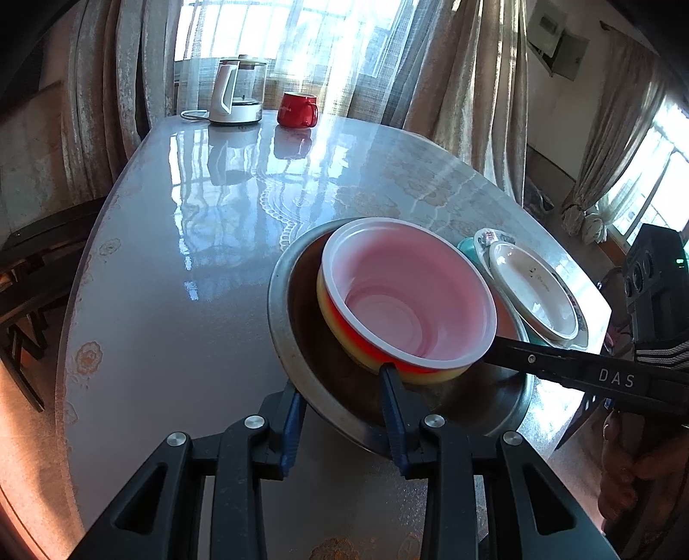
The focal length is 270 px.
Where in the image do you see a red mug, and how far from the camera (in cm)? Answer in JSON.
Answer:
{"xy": [297, 110], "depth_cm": 48.3}

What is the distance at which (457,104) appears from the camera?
0.846m

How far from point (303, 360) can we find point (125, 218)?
271 millimetres

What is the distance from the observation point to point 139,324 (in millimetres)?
146

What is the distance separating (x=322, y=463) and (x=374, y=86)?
4.381 feet

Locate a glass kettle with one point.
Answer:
(237, 97)

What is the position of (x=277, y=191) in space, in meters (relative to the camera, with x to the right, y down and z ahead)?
(-0.079, -0.135, 0.300)

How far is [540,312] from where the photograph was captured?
256mm

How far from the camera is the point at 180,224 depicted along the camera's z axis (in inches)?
8.69

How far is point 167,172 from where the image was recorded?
0.937 ft

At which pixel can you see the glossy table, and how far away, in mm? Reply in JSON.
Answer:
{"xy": [172, 259], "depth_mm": 191}

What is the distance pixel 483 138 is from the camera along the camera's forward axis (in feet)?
3.086

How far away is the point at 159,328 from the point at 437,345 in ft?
0.629

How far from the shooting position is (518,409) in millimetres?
120

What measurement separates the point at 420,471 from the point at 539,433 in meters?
0.196

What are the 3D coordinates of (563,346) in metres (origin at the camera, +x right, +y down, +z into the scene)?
(0.229, 0.047, 0.199)

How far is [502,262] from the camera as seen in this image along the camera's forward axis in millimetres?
289

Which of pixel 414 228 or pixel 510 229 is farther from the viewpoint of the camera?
pixel 510 229

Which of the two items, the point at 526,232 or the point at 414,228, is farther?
the point at 526,232

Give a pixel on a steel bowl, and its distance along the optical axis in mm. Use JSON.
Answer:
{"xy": [280, 319], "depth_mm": 117}

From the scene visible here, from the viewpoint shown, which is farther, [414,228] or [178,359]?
[414,228]
